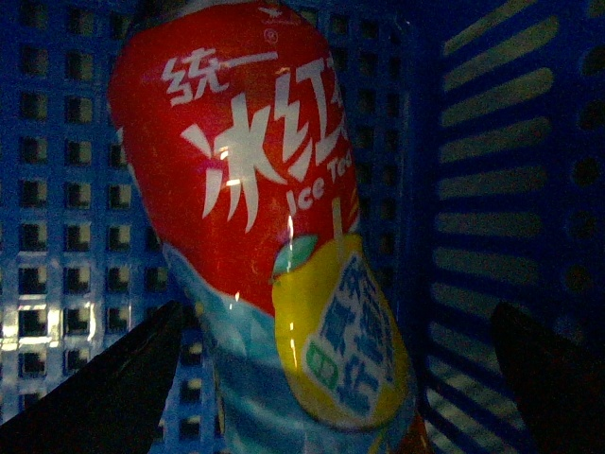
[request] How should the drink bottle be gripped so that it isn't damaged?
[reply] Grip it around the middle with gentle, even pressure so the plastic isn't crushed.
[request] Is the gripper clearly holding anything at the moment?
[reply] No, the dark shapes at the left and right edges look like open fingers, with nothing clearly held between them.
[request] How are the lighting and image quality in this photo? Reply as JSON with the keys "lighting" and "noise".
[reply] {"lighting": "dim", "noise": "grainy"}
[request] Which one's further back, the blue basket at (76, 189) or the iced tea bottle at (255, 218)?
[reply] The blue basket
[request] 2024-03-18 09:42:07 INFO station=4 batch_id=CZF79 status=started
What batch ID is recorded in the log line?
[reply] The batch ID in the log line is CZF79.
